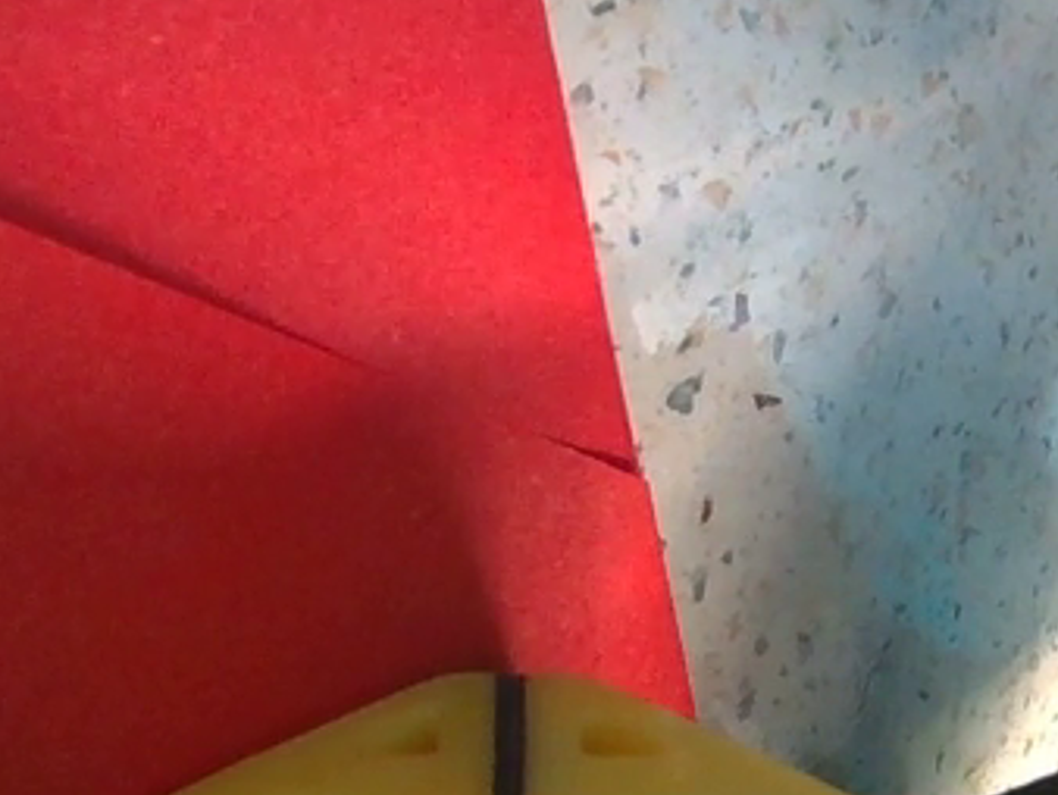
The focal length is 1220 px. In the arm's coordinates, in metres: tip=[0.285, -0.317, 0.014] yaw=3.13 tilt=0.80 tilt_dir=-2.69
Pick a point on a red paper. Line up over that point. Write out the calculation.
Red paper: pixel (51, 358)
Where the gripper would land: (485, 728)
Offset right in the picture: about -0.032 m
Offset up in the picture: about 0.035 m
Picture right, in the arm's axes = (cos(yaw), sin(yaw)) = (cos(3.13), sin(3.13)) = (-1.000, 0.012)
Picture up, in the arm's axes = (-sin(yaw), cos(yaw)) = (-0.012, -1.000)
Move = offset right * picture right + offset up * picture up = -0.032 * (-1.000, 0.012) + 0.035 * (-0.012, -1.000) = (0.032, -0.035) m
Goal = tip + move = (0.285, -0.317) + (0.032, -0.035) = (0.317, -0.352) m
Length of the move = sqrt(0.032^2 + (-0.035)^2) = 0.047 m
Lined up before moving (within 0.02 m)? 0.047 >= 0.02, so no
